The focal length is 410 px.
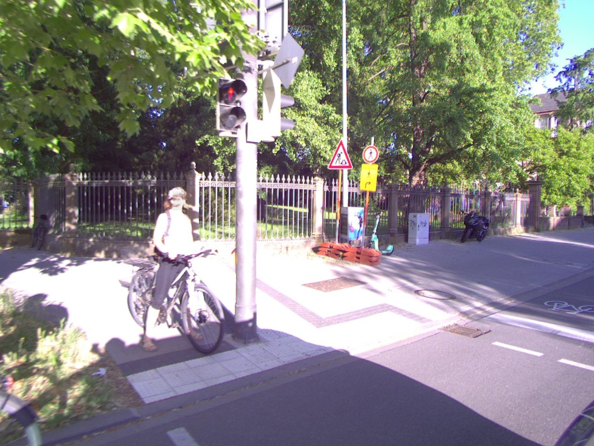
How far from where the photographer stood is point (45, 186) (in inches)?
468

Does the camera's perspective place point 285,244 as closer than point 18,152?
Yes

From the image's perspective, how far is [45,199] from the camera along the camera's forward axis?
1214 centimetres

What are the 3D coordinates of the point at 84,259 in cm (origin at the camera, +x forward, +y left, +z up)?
(956, 520, -85)

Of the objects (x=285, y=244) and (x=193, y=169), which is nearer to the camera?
(x=285, y=244)

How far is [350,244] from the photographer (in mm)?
10673

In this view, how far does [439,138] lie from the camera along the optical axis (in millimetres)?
23653

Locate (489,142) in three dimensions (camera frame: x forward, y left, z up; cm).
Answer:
(1763, -805, 329)

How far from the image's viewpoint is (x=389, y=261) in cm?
1044

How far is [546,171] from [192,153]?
20884mm

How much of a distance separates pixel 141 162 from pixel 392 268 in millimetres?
29555

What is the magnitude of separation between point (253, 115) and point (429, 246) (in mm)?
10428

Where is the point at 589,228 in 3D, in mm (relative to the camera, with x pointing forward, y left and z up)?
(25686, -17442, -316)

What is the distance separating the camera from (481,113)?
17.1 metres

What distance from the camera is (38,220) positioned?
1314 cm

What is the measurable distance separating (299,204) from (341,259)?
75.2 inches

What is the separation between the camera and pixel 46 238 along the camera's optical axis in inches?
459

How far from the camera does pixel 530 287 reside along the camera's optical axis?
8509mm

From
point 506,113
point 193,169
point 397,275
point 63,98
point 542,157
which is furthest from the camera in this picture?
point 193,169

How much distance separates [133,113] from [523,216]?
23915mm

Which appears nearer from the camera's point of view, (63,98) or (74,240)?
(63,98)

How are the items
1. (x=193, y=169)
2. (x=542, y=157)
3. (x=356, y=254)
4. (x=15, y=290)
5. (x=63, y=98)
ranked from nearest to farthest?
(x=63, y=98) → (x=15, y=290) → (x=356, y=254) → (x=542, y=157) → (x=193, y=169)

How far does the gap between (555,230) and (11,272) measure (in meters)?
25.2
